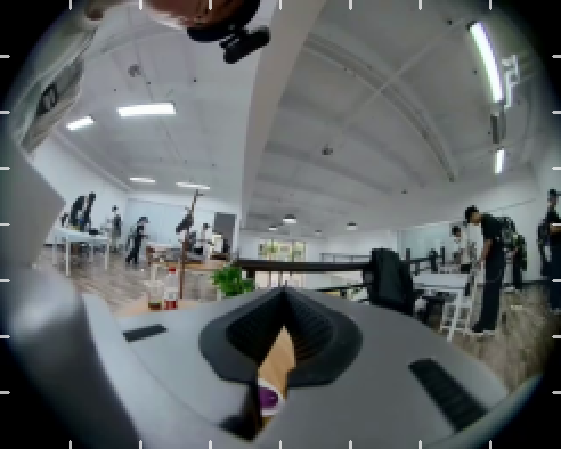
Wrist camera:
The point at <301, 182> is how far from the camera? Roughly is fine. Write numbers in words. four hundred sixty-one centimetres
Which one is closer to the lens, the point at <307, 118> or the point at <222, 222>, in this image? the point at <307, 118>
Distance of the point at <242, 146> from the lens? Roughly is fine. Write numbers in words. three hundred fourteen centimetres
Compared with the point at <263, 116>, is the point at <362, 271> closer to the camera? no
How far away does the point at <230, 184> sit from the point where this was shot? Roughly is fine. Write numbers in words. five hundred twenty centimetres
